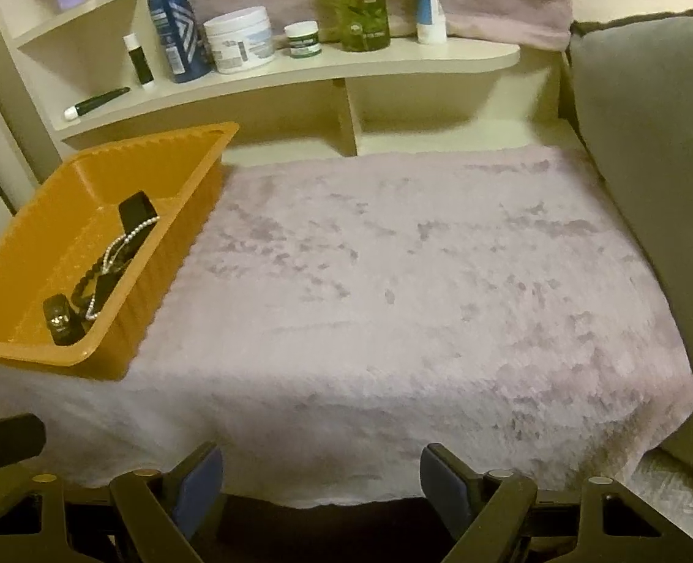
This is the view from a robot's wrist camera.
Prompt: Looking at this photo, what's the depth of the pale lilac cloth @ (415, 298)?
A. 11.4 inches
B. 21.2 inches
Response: A. 11.4 inches

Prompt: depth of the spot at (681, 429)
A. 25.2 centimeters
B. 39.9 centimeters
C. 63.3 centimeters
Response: A. 25.2 centimeters

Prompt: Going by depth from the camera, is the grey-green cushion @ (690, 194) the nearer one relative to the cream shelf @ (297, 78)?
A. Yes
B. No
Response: A. Yes

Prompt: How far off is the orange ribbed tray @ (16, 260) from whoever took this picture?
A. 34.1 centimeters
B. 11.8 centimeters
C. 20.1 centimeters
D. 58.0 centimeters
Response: A. 34.1 centimeters

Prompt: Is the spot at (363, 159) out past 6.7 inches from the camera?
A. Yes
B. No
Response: A. Yes

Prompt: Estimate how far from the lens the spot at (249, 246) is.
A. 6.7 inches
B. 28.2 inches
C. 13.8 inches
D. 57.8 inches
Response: C. 13.8 inches

